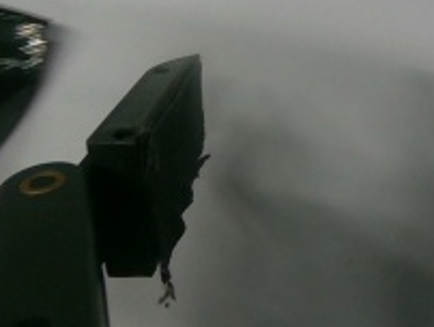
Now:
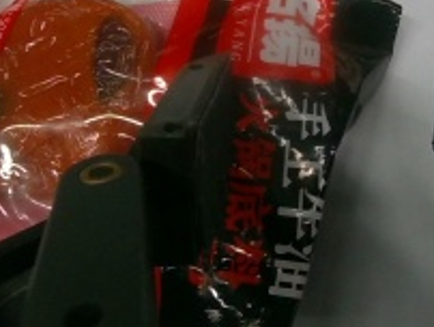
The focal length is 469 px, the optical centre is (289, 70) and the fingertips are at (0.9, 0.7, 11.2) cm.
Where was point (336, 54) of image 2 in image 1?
out of view
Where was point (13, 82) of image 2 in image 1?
out of view
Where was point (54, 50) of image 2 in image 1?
out of view
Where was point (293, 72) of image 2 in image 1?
out of view
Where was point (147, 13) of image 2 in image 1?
out of view
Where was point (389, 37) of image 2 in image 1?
[33, 62]
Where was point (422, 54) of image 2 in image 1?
[82, 75]
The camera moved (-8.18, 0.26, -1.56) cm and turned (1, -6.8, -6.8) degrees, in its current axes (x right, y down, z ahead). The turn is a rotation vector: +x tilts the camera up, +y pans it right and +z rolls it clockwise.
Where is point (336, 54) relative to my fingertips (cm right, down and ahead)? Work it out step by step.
Same point in image 1: out of view, so can't triangulate
Depth by eye ≈ 12.8 cm
Right of the camera = (x - centre x) · depth / focal length = (336 - 289) · 12.8 / 469 = 1.3 cm
Down from the camera = (y - centre y) · depth / focal length = (54 - 70) · 12.8 / 469 = -0.4 cm
From the fingertips = (right, down, depth) - fingertips = (1.3, -0.4, 12.8) - (0.9, 0.7, 11.2) = (0.4, -1.1, 1.6) cm
Between the fingers? no
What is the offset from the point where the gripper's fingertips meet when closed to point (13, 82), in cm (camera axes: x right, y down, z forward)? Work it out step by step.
Same point in image 1: out of view, so can't triangulate
Depth by eye ≈ 12.3 cm
Right of the camera = (x - centre x) · depth / focal length = (13 - 289) · 12.3 / 469 = -7.2 cm
Down from the camera = (y - centre y) · depth / focal length = (82 - 70) · 12.3 / 469 = 0.3 cm
From the fingertips = (right, down, depth) - fingertips = (-7.2, 0.3, 12.3) - (0.9, 0.7, 11.2) = (-8.1, -0.4, 1.1) cm
Between the fingers? no
